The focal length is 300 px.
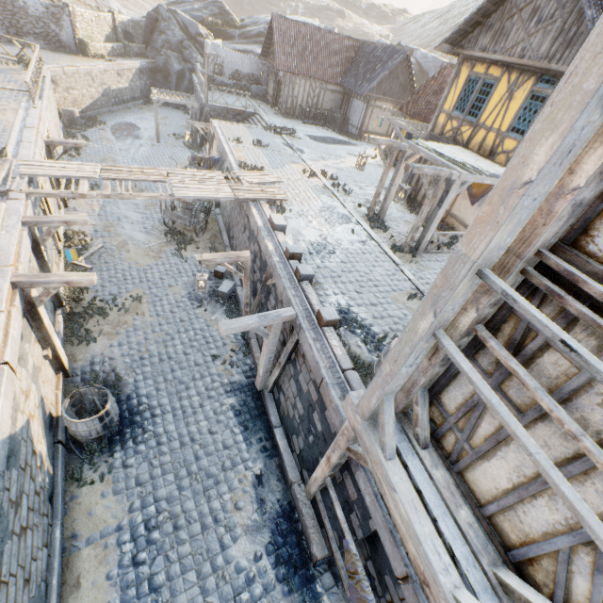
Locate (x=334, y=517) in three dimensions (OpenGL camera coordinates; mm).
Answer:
(654, -4227, -5895)

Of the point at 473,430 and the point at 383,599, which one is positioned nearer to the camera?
the point at 473,430

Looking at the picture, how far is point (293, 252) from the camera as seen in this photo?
8.70 metres

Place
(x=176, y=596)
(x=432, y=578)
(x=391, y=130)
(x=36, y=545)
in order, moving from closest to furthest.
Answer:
1. (x=432, y=578)
2. (x=36, y=545)
3. (x=176, y=596)
4. (x=391, y=130)

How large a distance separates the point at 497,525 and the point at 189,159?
16.5 m

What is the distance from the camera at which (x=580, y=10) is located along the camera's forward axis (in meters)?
8.55

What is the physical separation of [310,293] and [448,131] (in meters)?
10.9

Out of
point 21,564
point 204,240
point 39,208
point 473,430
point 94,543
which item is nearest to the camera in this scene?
point 473,430

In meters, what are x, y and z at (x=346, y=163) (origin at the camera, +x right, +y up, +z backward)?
(2.72, 8.40, -18.34)

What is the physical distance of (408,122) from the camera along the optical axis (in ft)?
54.4

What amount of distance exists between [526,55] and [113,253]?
16.7m

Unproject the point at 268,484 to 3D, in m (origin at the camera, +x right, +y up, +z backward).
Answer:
(-0.77, -4.36, -7.18)

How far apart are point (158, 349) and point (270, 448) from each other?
15.6ft

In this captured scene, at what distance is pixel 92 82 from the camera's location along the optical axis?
24.1 m

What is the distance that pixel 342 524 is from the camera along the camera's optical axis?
535 centimetres

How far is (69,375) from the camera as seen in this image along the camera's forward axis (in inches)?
327

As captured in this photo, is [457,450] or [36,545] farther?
[36,545]

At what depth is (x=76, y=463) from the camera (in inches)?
272

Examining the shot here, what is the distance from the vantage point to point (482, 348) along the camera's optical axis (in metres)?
3.64

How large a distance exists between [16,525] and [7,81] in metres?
22.4

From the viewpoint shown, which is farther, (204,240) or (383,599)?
(204,240)

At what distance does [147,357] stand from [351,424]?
7.22 meters

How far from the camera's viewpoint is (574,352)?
6.75 feet
